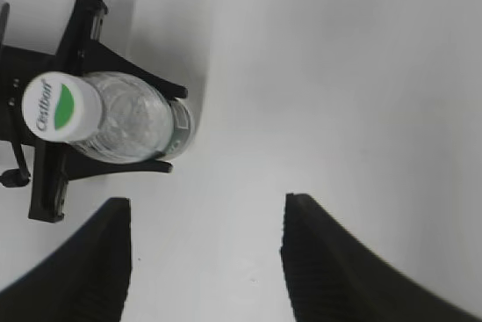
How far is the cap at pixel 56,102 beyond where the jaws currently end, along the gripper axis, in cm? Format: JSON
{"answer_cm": 8.4}
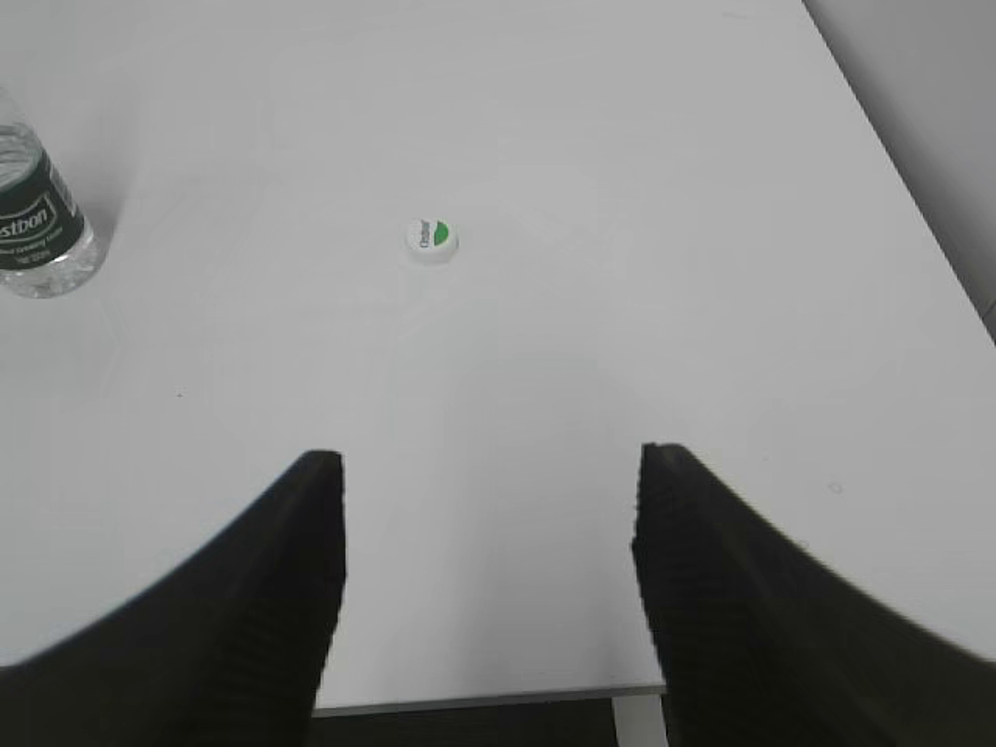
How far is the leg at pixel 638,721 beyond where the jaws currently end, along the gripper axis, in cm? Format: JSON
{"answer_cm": 13.2}
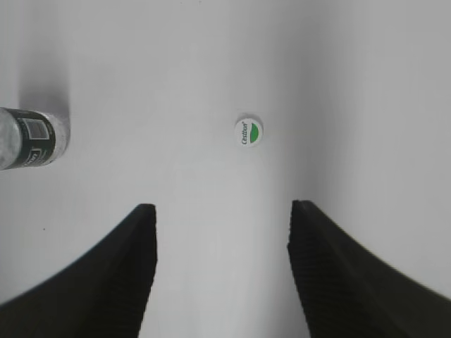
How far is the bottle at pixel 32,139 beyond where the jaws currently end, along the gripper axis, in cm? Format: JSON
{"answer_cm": 21.1}
